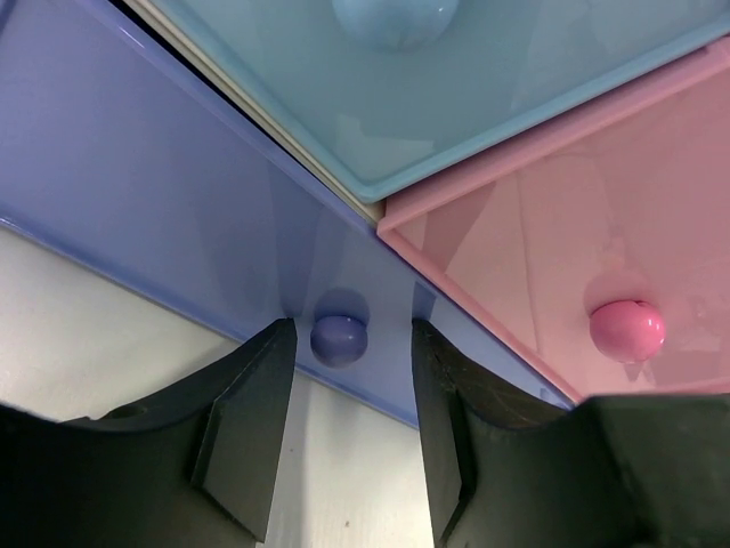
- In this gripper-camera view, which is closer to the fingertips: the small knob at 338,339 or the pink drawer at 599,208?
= small knob
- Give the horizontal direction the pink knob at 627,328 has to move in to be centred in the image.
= left
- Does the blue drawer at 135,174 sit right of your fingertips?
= no
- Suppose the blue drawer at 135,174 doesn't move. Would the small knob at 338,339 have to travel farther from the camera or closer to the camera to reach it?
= closer
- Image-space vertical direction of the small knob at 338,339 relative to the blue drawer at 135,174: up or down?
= down
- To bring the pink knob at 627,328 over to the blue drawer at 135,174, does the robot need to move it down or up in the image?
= up
